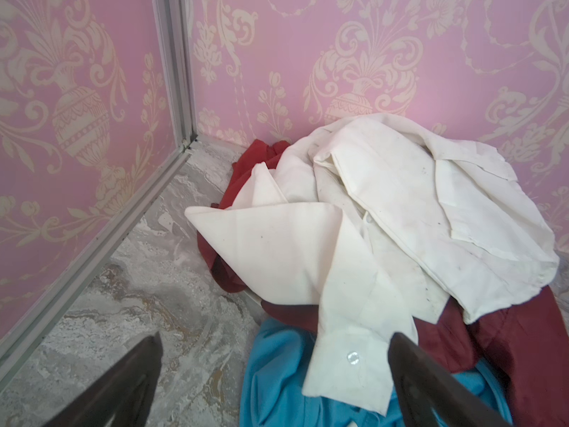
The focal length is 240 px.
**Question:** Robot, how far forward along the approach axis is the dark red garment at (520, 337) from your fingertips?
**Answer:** 8.8 cm

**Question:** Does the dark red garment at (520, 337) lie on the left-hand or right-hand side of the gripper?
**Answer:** right

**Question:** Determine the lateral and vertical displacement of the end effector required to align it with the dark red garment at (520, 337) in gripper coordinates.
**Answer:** right 23.4 cm / down 11.4 cm

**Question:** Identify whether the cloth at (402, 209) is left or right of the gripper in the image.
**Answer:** right

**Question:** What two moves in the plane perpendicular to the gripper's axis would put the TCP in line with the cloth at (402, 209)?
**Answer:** right 14.8 cm / down 3.5 cm

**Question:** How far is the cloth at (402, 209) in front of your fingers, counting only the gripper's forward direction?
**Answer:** 18.2 cm

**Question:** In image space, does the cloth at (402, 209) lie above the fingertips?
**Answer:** yes

